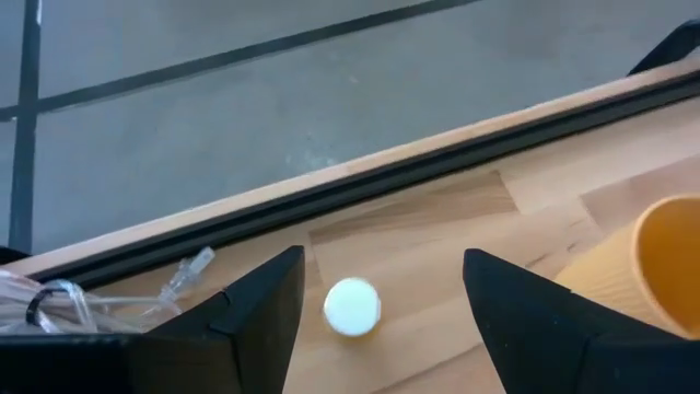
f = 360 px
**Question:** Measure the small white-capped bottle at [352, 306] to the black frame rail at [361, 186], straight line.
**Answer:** 13.2 cm

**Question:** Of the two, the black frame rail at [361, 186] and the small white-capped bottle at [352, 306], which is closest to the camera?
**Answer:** the small white-capped bottle

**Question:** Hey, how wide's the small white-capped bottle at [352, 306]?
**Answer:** 2.7 cm

